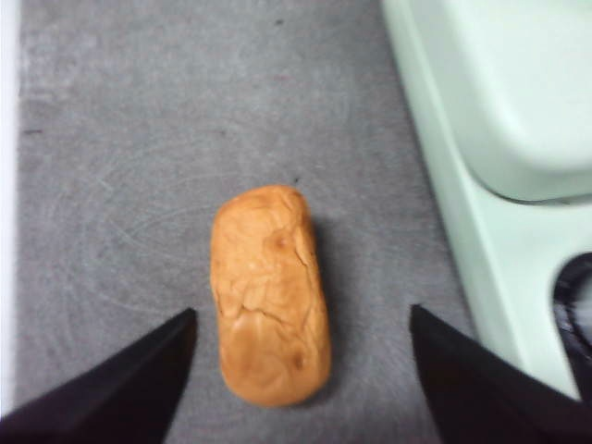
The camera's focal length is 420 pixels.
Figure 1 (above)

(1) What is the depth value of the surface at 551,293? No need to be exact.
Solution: Approximately 16 cm.
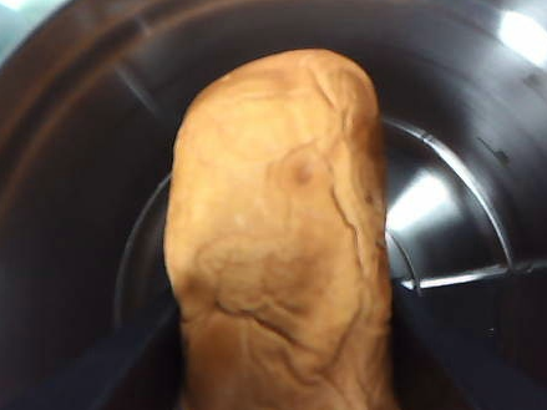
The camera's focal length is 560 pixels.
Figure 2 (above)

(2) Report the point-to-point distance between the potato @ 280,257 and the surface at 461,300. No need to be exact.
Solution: Approximately 9 cm.
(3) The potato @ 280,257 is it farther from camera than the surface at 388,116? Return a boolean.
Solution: False
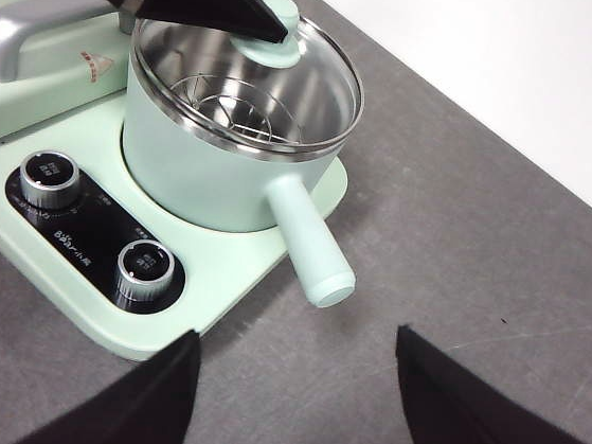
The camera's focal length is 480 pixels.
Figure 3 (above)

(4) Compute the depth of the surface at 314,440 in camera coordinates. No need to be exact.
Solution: Approximately 34 cm.
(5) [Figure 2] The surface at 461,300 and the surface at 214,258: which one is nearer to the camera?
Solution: The surface at 214,258.
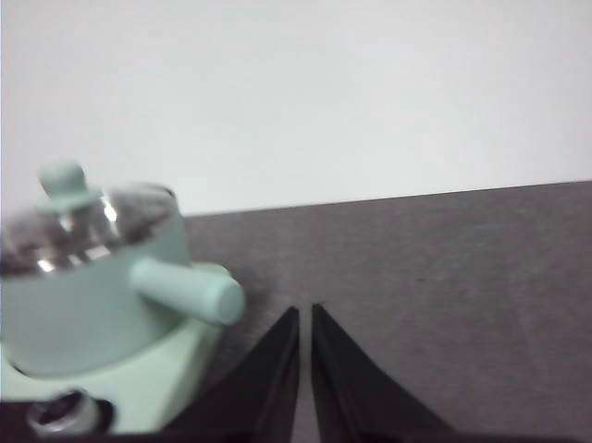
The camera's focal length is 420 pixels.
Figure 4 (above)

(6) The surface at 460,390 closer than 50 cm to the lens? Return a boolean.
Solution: True
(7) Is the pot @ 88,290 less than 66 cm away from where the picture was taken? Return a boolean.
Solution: True
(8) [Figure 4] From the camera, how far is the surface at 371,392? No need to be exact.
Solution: Approximately 8 cm.
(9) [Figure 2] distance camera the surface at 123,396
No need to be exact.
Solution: Approximately 9 cm.
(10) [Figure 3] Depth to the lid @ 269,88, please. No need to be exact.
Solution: Approximately 37 cm.
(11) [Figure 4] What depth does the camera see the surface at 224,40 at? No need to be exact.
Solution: Approximately 67 cm.
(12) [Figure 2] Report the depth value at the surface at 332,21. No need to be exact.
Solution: Approximately 13 cm.
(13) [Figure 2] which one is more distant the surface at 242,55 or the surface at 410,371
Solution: The surface at 242,55.
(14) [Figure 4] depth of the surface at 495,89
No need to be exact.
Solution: Approximately 65 cm.
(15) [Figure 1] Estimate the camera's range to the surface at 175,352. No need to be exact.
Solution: Approximately 10 cm.
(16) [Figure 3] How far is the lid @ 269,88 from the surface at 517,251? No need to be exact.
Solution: Approximately 35 cm.
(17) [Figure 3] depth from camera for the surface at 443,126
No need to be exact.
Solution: Approximately 64 cm.
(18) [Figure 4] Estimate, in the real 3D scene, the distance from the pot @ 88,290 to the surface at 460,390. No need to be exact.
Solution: Approximately 28 cm.
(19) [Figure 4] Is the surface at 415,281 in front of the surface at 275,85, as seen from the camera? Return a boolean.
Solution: True
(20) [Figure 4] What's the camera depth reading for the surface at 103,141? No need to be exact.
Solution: Approximately 75 cm.
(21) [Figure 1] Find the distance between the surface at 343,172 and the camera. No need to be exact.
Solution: Approximately 24 cm.
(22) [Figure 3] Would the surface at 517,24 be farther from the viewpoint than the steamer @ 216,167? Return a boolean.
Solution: True
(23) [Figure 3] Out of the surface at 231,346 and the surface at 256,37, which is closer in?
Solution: The surface at 256,37.
